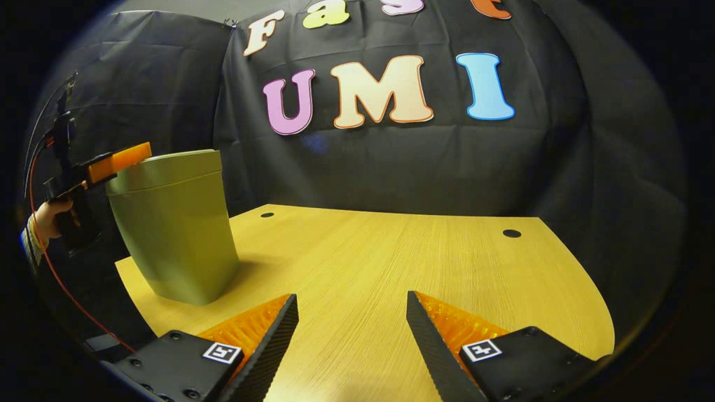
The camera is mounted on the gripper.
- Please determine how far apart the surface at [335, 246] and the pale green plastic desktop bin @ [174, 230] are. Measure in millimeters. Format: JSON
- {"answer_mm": 341}
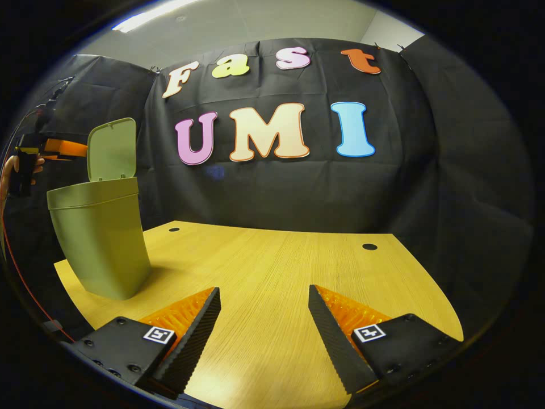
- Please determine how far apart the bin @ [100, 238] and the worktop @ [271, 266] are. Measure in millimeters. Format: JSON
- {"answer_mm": 378}
